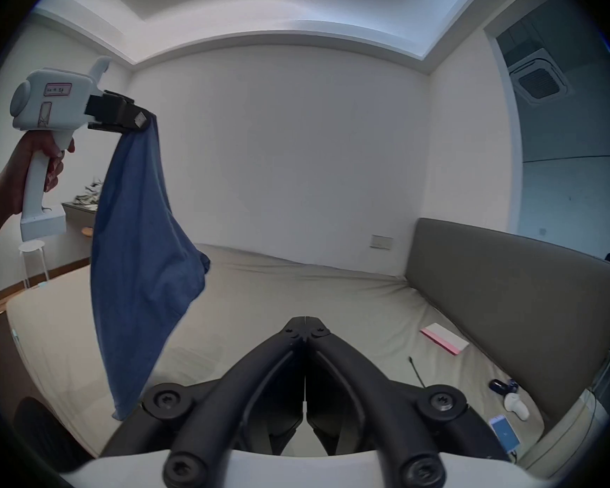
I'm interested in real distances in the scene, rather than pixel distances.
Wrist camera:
pixel <342, 313>–pixel <203, 101> distance: 1.89 metres
pixel <257, 219> depth: 1.45 metres
deeper of pixel <279, 97> and pixel <342, 313>: pixel <279, 97>
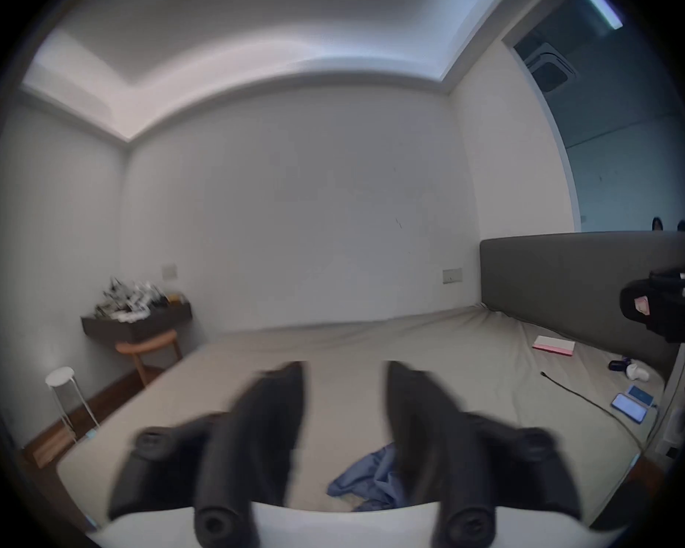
pixel <488, 398>–pixel <309, 160> distance: 1.59 metres
pixel <324, 351> depth: 1.01 metres
deeper of pixel <488, 398> and pixel <495, 158>: pixel <495, 158>
